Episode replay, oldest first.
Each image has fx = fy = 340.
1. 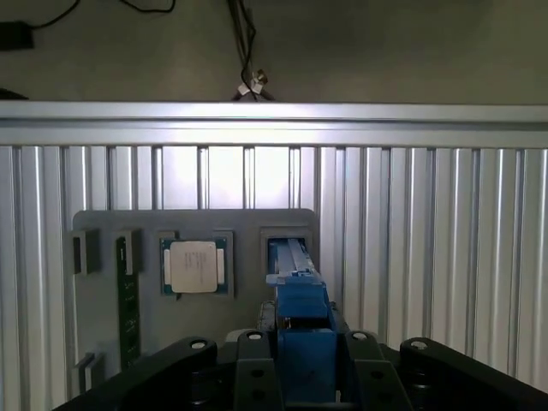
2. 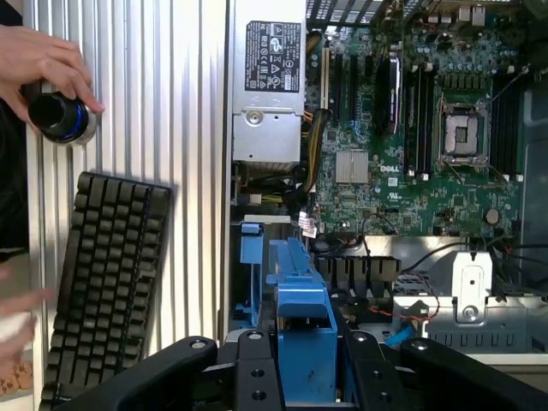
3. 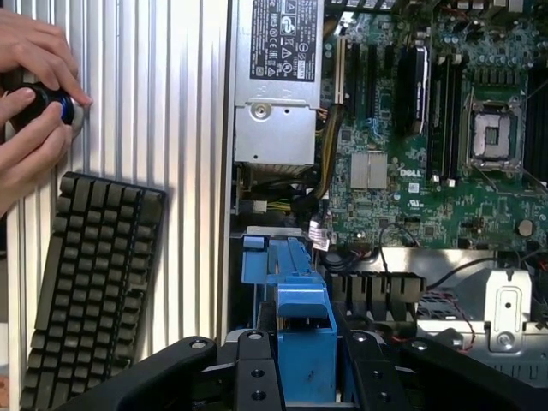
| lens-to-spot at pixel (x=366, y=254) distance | 43 centimeters. |
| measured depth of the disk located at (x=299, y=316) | 12 centimeters. |
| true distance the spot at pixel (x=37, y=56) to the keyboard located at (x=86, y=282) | 25 centimeters. |
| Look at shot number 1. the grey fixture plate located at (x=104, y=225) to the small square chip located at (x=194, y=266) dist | 9 centimeters. |
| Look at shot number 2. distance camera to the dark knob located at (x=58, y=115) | 42 centimeters. |
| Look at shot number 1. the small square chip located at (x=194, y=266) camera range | 27 centimeters. |
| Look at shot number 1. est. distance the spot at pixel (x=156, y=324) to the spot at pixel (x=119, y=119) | 18 centimeters. |
